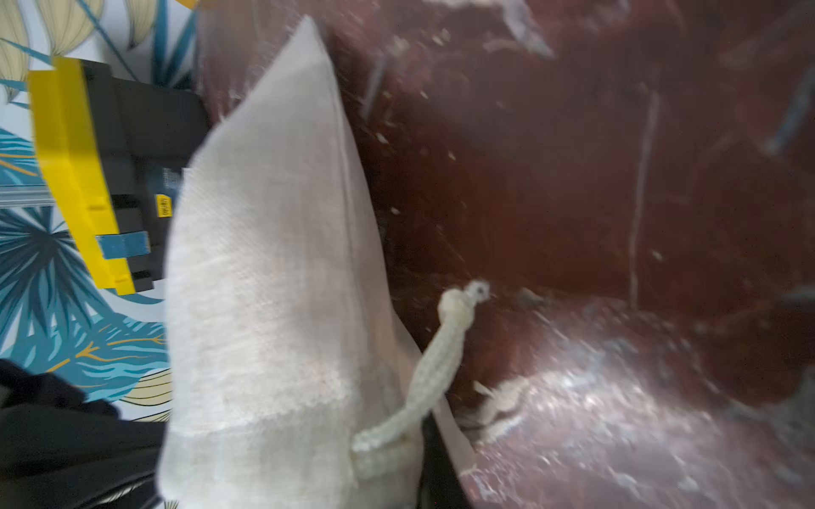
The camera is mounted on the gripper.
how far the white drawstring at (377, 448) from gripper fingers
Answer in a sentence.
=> The white drawstring at (377, 448) lies roughly 0.024 m from the fingertips.
